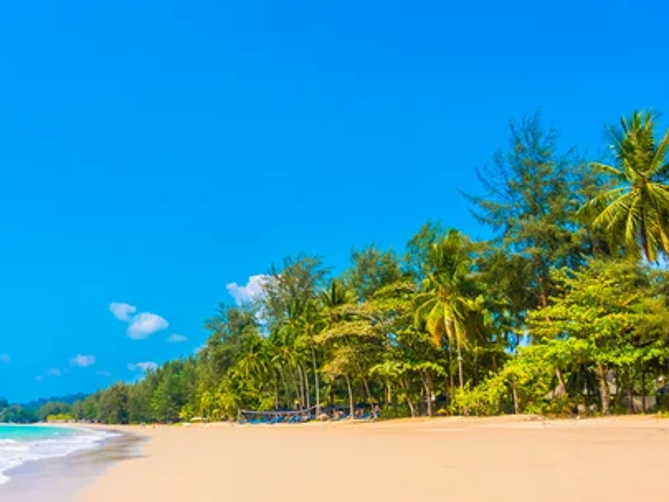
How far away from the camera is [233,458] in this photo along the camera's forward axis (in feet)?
48.4

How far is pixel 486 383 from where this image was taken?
28.6m

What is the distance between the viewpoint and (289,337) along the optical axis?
160 feet

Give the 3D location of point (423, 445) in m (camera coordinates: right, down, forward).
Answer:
(2.14, 4.68, 15.36)

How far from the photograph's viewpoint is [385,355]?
36105 mm

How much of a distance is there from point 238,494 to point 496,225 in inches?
926

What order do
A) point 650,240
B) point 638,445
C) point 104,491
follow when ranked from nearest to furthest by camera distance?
point 104,491, point 638,445, point 650,240

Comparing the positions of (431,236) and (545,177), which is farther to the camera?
(431,236)

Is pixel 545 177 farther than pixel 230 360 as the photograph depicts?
No

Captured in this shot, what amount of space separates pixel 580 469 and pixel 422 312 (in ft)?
78.9

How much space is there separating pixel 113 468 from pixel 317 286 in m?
38.8

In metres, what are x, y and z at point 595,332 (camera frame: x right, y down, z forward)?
(8.84, 2.78, 21.92)

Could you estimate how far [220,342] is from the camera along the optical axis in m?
65.3

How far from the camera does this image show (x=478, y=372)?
119 ft

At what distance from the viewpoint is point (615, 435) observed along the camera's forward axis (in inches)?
585

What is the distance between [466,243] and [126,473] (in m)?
21.8

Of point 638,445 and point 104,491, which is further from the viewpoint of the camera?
point 638,445

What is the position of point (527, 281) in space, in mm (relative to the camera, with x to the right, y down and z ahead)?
(8905, 1425, 29737)

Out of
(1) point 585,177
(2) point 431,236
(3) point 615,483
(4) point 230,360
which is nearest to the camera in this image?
(3) point 615,483

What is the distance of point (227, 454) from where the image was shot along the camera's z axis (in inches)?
639

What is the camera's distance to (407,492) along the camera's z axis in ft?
23.8

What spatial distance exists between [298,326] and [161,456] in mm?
29843

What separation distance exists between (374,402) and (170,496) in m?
39.2
